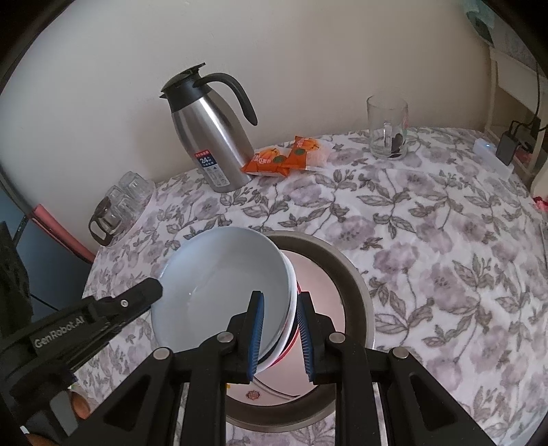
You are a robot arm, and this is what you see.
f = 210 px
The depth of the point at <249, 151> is 410 millimeters.
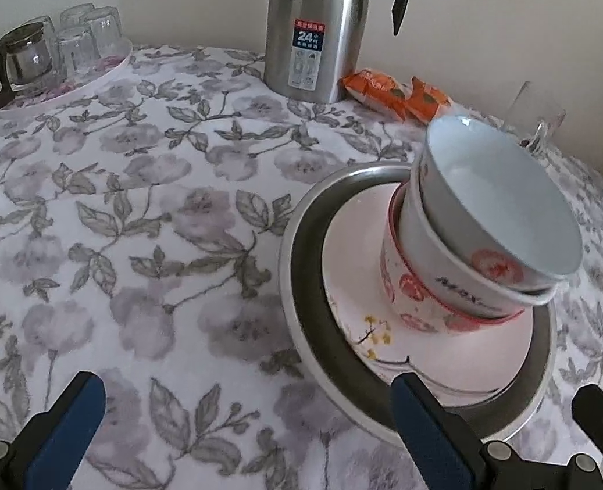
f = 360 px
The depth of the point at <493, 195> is 201 millimeters.
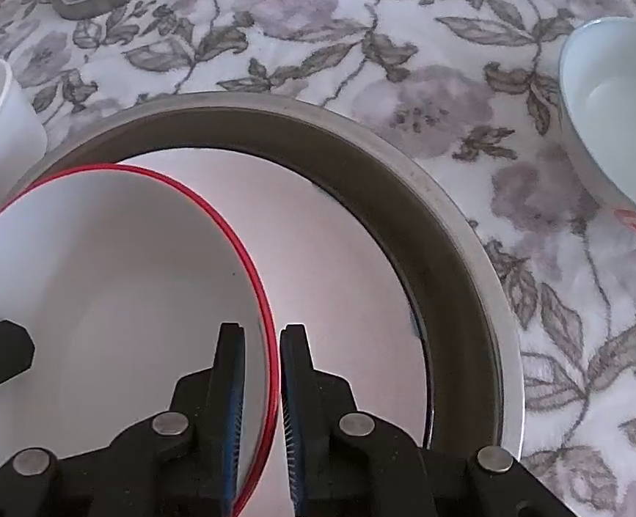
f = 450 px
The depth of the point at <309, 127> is 154 millimeters.
